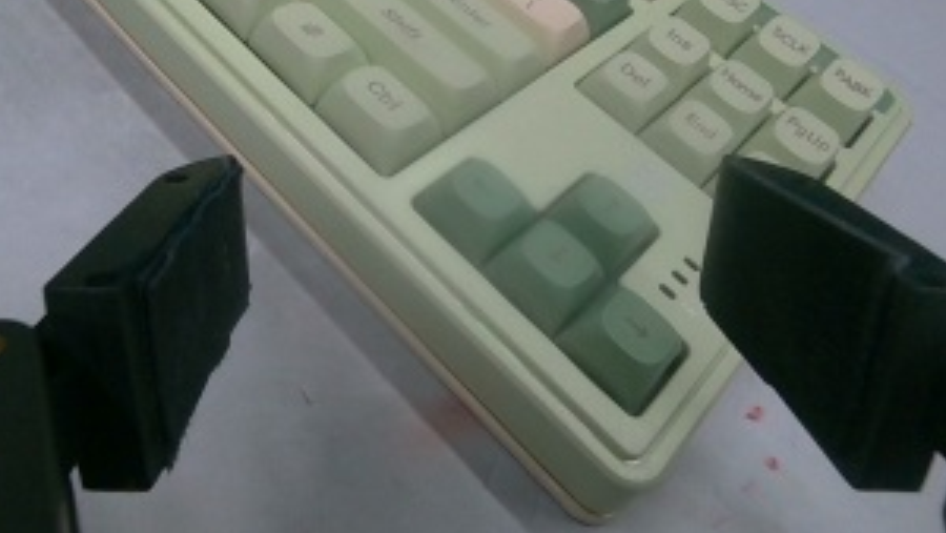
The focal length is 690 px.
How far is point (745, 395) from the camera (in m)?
0.154
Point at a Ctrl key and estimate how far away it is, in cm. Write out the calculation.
Position in the image: (370, 105)
Edges: (340, 78), (418, 156)
Size in the image = sqrt((418 - 340)**2 + (156 - 78)**2) = 110 px
Physical size ~ 2.3 cm
Distance = focal length * physical size / size in the image = 690 * 2.3 / 110 = 14.4 cm
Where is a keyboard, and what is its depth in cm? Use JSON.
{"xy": [480, 70], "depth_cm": 15.4}
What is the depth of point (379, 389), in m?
0.134
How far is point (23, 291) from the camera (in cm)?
12.8
